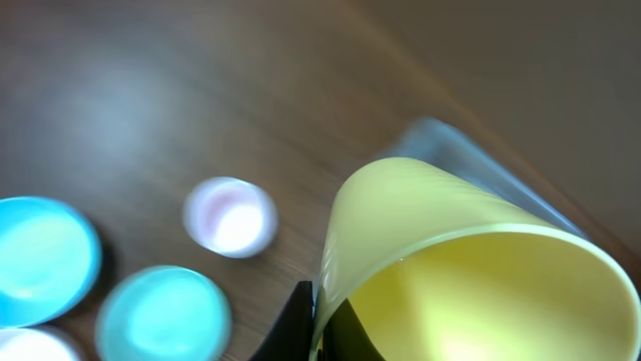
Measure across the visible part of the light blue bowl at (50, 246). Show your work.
Physical size ≈ 12.2 cm
Opposite edges: (50, 200), (50, 318)
Apparent size = 318 - 200 = 118 px
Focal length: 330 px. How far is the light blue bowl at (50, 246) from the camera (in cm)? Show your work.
Distance from the camera = focal length × physical size / apparent size = 330 × 12.2 / 118 = 34.1 cm
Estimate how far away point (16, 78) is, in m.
0.345
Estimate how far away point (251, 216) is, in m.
0.406
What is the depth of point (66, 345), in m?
0.336
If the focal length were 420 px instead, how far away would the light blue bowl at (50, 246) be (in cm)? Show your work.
Distance from the camera = focal length × physical size / apparent size = 420 × 12.2 / 118 = 43.4 cm
